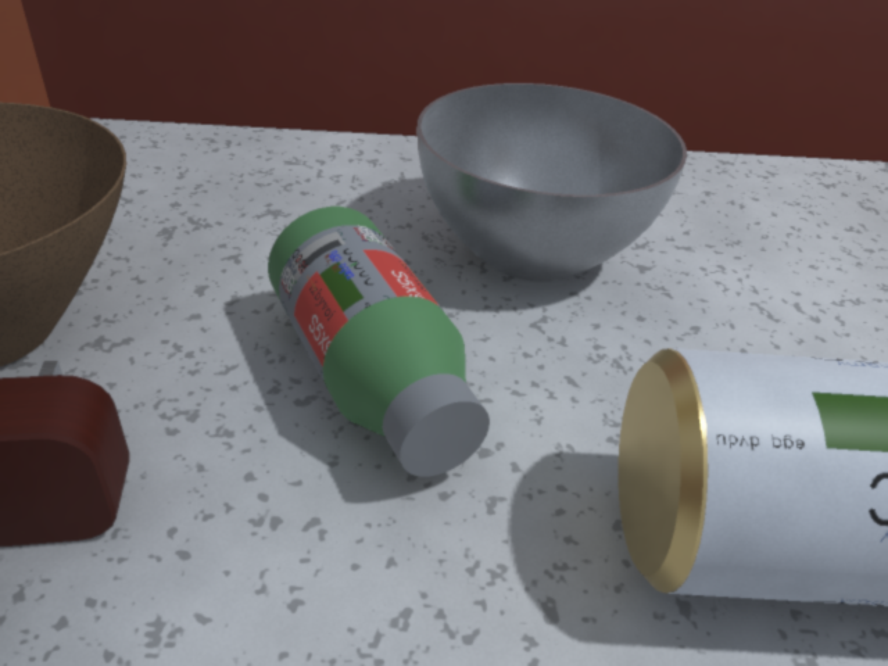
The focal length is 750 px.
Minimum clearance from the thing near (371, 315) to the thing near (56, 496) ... 62 millimetres
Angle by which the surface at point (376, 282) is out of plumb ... 89 degrees
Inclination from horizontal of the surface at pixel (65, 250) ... 67 degrees
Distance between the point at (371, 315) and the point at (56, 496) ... 101 millimetres
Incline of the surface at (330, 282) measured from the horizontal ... 33 degrees
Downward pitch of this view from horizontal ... 38 degrees
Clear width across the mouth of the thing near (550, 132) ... 110 millimetres
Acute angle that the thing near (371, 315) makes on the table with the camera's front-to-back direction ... 29 degrees
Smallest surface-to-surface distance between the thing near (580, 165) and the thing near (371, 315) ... 29 millimetres
